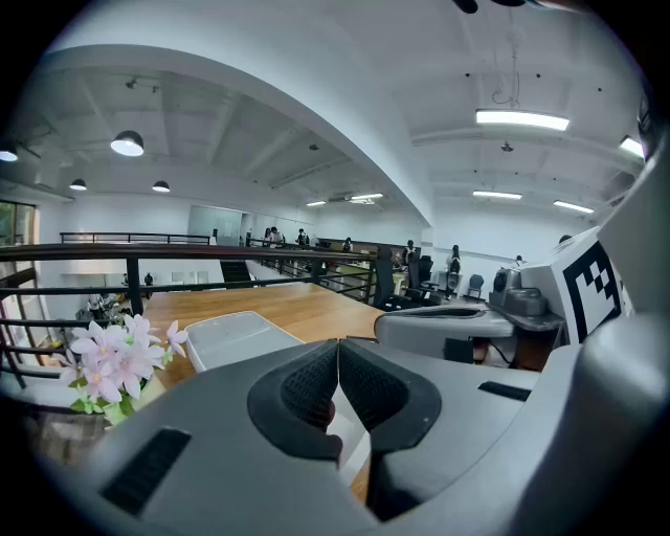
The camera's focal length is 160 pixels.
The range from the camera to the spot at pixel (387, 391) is 0.06m.
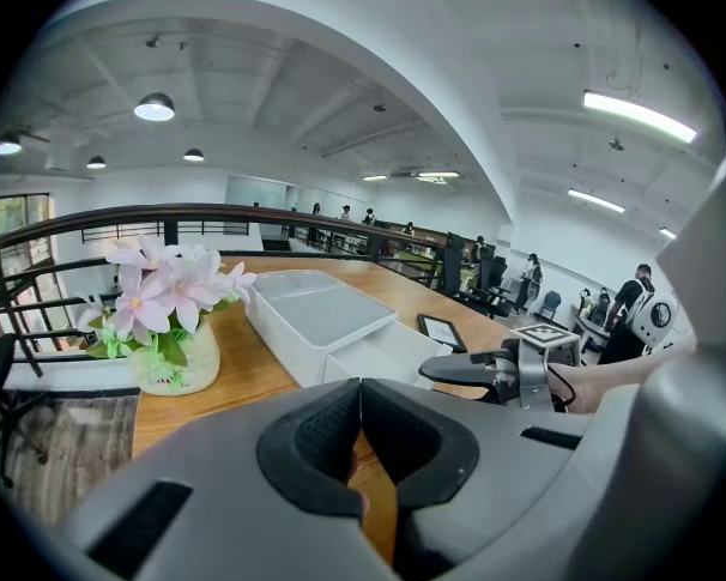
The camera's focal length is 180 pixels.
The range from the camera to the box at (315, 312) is 0.27m.
